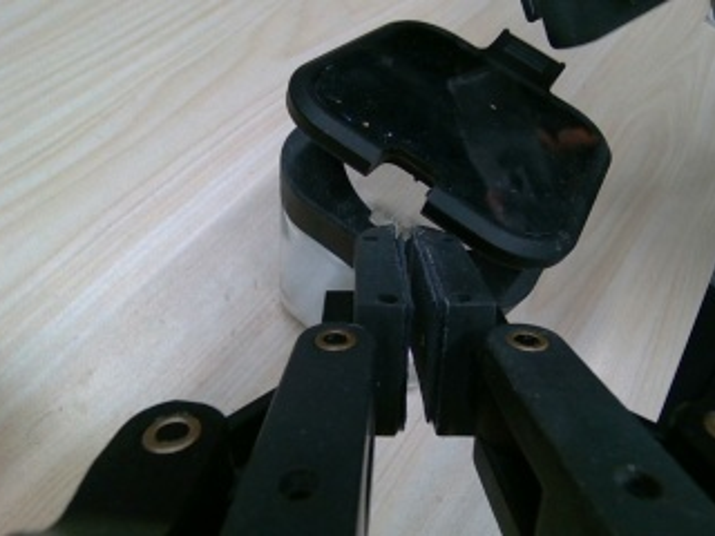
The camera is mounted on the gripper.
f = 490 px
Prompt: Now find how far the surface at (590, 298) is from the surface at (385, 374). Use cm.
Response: 17.4cm

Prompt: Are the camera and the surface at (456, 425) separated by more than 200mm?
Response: no

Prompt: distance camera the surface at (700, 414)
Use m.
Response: 0.060m

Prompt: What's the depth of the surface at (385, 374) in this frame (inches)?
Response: 3.2in

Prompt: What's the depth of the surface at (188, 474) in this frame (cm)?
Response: 5.4cm

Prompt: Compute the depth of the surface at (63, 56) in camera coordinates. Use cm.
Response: 23.7cm

